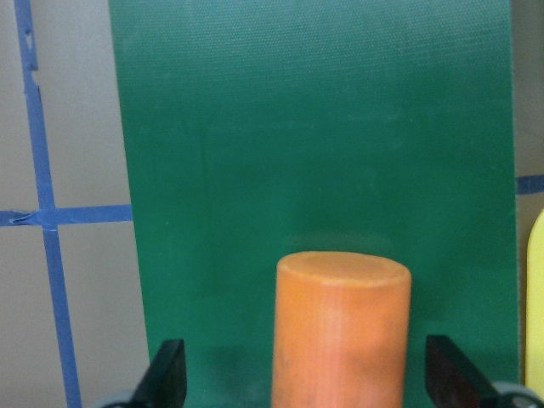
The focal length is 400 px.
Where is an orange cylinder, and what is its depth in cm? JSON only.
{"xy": [342, 302], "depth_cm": 12.6}
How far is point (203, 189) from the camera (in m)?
0.16
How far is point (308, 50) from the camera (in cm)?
14.8
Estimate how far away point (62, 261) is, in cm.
24.3
